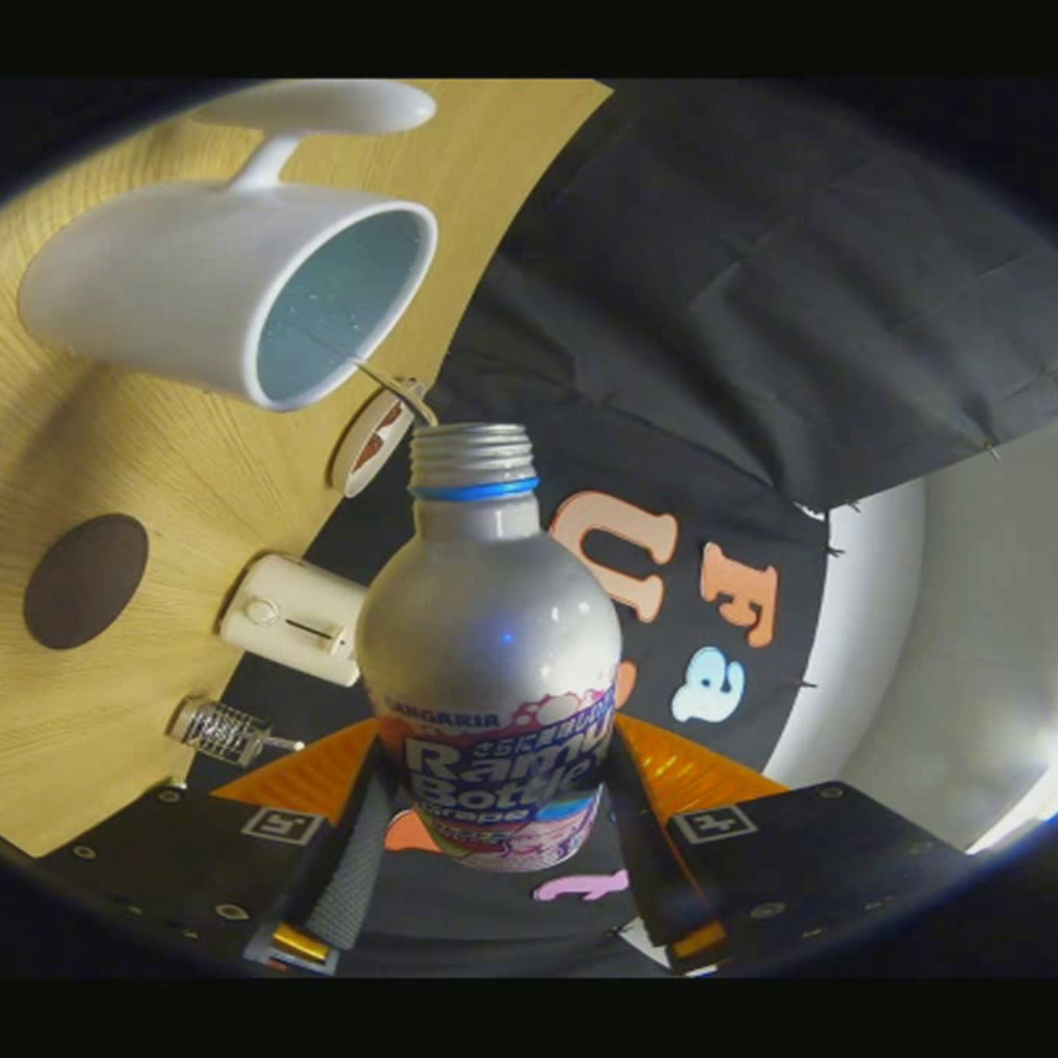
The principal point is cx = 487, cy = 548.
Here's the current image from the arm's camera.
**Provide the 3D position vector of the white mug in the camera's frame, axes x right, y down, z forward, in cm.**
(-4.8, -5.6, 6.6)

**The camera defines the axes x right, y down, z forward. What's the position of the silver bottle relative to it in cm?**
(0.1, 2.1, 9.2)

